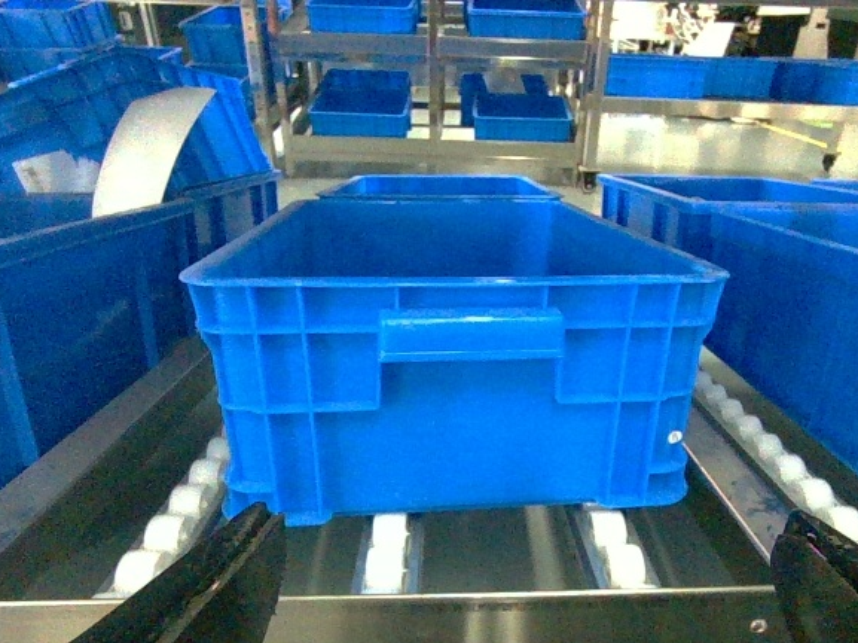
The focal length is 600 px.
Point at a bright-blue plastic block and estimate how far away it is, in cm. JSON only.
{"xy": [420, 356], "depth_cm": 32.8}
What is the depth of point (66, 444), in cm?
44.1
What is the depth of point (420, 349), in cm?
32.8
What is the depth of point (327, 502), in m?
0.382
